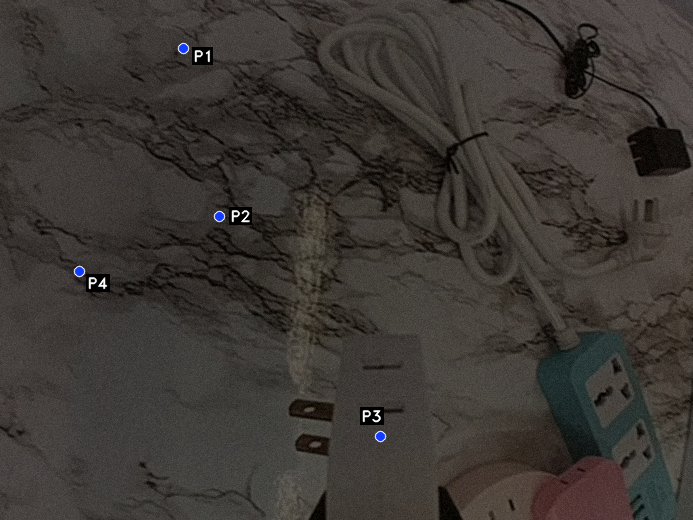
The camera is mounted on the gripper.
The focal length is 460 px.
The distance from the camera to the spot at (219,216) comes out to 0.220 metres.
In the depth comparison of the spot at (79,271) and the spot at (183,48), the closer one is the spot at (79,271).
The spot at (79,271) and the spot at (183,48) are 0.133 metres apart.
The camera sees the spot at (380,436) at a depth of 0.074 metres.
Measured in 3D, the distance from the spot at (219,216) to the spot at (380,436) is 0.170 metres.
